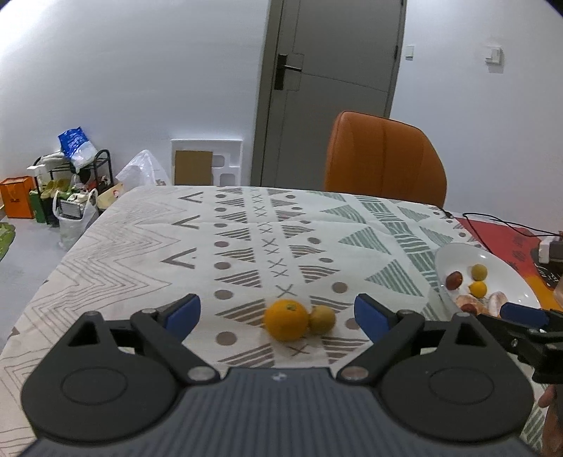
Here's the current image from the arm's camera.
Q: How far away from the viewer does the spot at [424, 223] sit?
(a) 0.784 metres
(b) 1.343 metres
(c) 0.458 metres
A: (c)
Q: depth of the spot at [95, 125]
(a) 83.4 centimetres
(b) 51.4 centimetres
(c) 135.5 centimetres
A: (c)
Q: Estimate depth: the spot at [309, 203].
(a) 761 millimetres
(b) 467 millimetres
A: (b)
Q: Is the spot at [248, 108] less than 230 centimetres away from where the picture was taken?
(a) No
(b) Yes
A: (b)
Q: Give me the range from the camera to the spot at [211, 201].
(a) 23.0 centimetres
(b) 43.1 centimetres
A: (b)
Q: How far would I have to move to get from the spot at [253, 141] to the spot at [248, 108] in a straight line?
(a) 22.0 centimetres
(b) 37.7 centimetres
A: (a)
